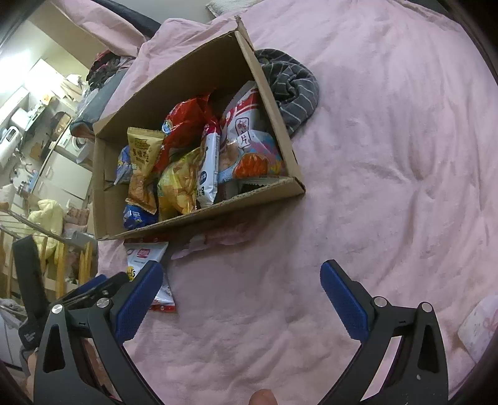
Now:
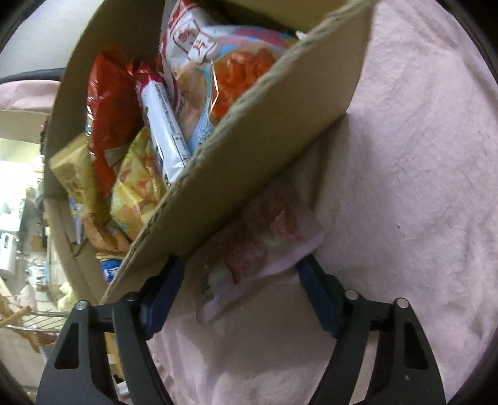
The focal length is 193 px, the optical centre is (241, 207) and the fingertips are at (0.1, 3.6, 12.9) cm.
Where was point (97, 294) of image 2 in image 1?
[110, 223]
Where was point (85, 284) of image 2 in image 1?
[103, 213]
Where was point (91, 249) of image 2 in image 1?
[119, 191]
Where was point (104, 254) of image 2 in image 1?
[134, 201]
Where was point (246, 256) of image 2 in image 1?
[217, 234]
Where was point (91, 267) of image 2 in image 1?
[114, 203]
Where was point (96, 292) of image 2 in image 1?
[109, 221]
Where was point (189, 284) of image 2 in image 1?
[180, 238]
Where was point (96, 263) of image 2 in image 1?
[120, 202]
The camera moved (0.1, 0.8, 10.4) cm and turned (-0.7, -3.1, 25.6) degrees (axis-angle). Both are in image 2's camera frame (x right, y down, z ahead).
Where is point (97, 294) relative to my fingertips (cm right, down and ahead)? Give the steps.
In image 1: (110, 223)
Lens distortion: too large to triangulate
Depth by eye ≈ 15.5 cm
Right of the camera ≈ -16.3 cm
Down from the camera ≈ 9.9 cm
From the fingertips = (right, down, depth) - fingertips = (-16.3, 9.9, 15.5) - (0.1, 3.6, 12.9) = (-16.4, 6.3, 2.6) cm
Is that point where the fingertips would close? no
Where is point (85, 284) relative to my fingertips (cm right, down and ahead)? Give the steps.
In image 1: (103, 213)
Lens distortion: too large to triangulate
Depth by eye ≈ 15.1 cm
Right of the camera ≈ -17.7 cm
Down from the camera ≈ 8.8 cm
From the fingertips = (right, down, depth) - fingertips = (-17.7, 8.8, 15.1) - (0.1, 3.6, 12.9) = (-17.8, 5.2, 2.2) cm
Is that point where the fingertips would close? no
